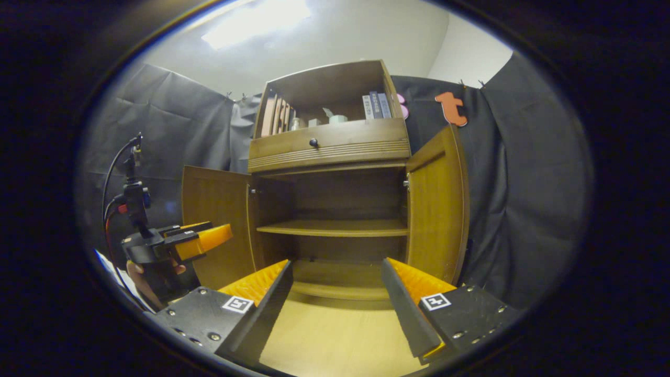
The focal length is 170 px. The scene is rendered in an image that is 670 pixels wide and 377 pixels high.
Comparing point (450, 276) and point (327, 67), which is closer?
point (450, 276)

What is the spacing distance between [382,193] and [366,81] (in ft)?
2.288

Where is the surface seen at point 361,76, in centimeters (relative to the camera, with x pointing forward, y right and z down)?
(66.4, 13.3, -68.2)

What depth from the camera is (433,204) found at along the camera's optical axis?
10.86 inches

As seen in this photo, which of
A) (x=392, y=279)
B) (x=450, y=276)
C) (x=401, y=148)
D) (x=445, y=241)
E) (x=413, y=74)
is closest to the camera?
(x=392, y=279)

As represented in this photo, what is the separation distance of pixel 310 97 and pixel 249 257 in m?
1.006

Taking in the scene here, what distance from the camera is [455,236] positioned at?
0.600 feet

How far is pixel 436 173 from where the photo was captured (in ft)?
0.832

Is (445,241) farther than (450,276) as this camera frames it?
Yes

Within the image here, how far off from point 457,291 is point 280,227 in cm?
65.7

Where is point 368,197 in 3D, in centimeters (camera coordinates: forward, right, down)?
(86.0, 17.0, 2.6)

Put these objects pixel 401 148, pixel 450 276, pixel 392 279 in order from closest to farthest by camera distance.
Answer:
pixel 392 279 < pixel 450 276 < pixel 401 148

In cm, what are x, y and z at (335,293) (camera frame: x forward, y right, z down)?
(54.5, 0.0, 44.4)

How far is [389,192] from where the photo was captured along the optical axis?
2.718 feet

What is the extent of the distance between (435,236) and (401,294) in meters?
0.224

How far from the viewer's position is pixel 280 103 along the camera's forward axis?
0.806m

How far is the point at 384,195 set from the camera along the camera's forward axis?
2.740 feet

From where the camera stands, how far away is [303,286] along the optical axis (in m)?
0.607

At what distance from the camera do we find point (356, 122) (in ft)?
1.633

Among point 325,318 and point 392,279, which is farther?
point 325,318

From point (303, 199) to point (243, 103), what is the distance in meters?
1.011

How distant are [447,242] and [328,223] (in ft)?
1.884

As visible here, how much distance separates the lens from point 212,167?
29.81 inches
